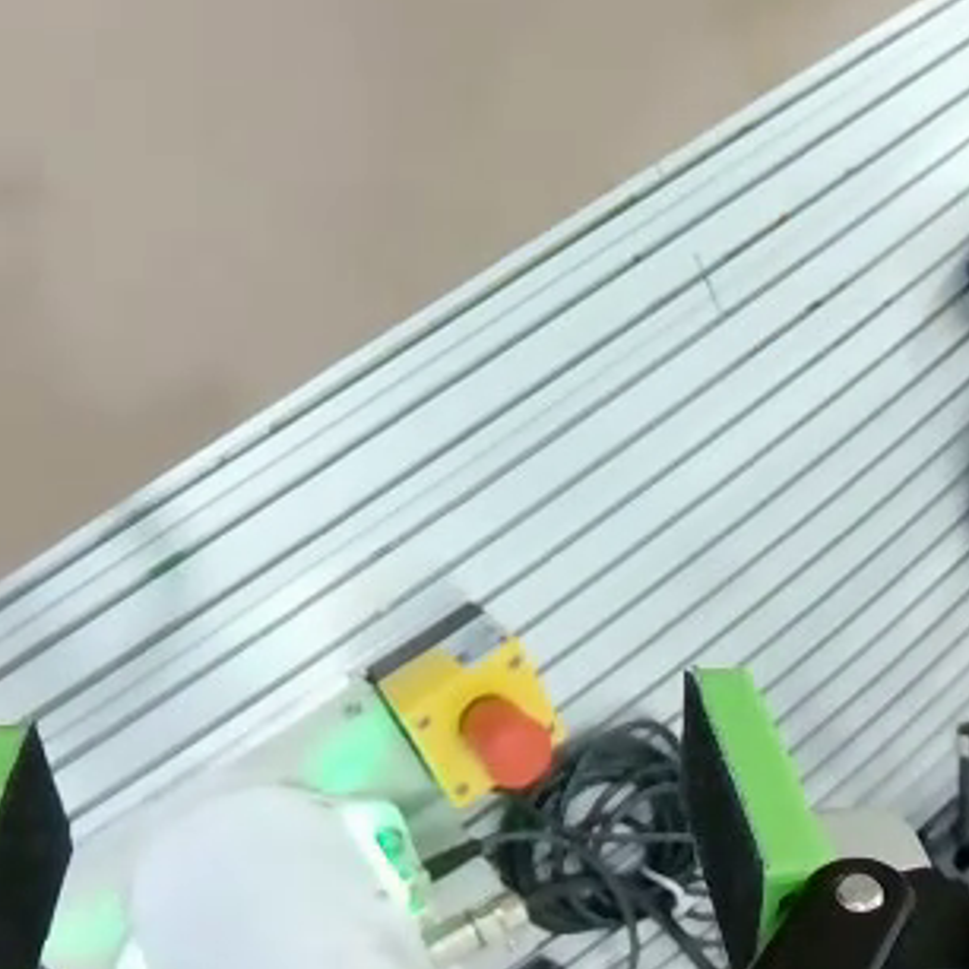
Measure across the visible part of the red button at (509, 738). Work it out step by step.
Real size ~ 4.9 cm
Edges: (481, 700), (537, 777)
Size in pixels = sqrt((537 - 481)**2 + (777 - 700)**2) = 95 px
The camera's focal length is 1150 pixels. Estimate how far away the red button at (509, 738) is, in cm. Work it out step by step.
Depth = focal length * real size / size in pixels = 1150 * 4.9 / 95 = 59.3 cm
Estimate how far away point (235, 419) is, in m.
0.432
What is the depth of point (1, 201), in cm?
39.2
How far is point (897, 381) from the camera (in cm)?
71.1
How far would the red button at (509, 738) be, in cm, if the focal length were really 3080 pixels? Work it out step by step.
Depth = focal length * real size / size in pixels = 3080 * 4.9 / 95 = 158.9 cm
